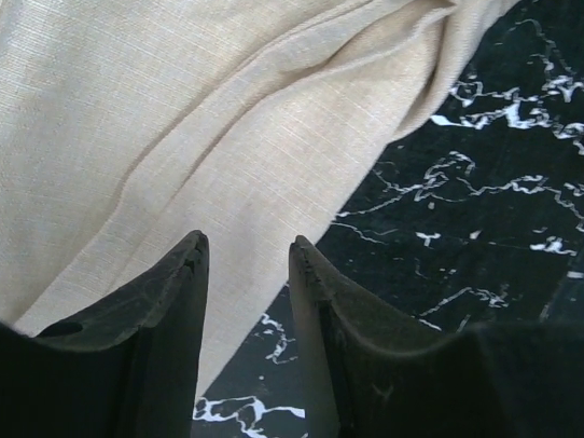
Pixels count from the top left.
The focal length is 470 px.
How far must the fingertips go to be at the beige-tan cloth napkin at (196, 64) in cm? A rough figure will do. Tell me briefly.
About 8 centimetres.
